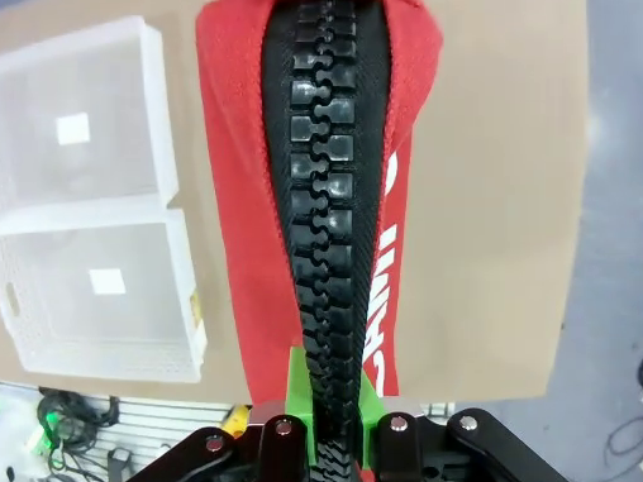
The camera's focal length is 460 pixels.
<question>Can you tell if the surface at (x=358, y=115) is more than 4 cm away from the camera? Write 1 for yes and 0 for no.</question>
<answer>1</answer>
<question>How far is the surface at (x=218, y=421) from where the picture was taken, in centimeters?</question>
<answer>81.9 cm</answer>
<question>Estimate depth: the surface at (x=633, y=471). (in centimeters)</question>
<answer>181.8 cm</answer>
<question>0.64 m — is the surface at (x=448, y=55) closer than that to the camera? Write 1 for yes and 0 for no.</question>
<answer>1</answer>
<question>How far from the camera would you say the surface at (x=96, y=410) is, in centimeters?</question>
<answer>83.4 cm</answer>
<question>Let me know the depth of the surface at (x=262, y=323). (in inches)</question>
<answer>6.4 in</answer>
